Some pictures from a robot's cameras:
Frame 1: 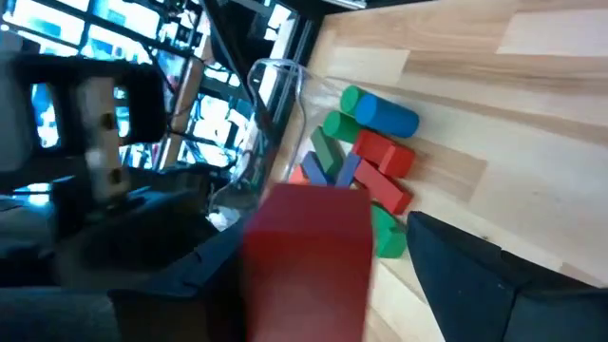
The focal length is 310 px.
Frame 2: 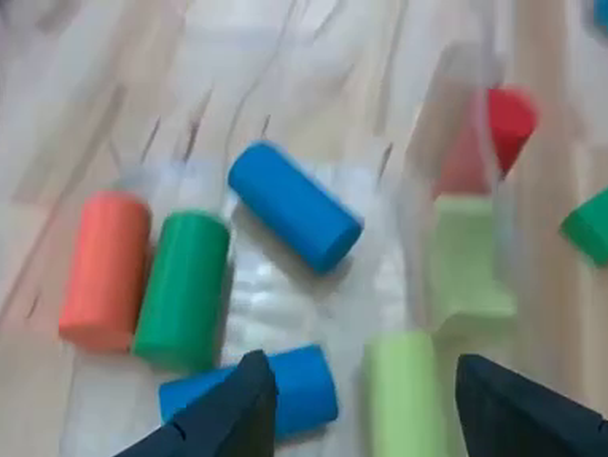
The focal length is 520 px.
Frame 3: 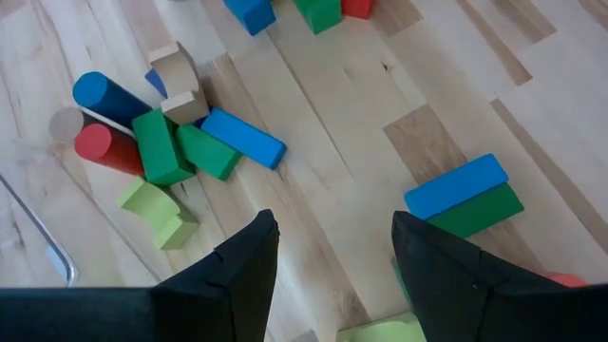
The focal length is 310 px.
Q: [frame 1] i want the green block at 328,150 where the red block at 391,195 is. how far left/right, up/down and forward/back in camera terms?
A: Right 5.7 cm, then down 5.2 cm, then back 9.7 cm
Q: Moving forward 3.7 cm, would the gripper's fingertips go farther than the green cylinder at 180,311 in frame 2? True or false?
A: False
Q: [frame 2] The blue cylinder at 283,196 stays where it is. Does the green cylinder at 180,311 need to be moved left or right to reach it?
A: Right
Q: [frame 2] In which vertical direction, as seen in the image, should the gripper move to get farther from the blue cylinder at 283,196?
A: Down
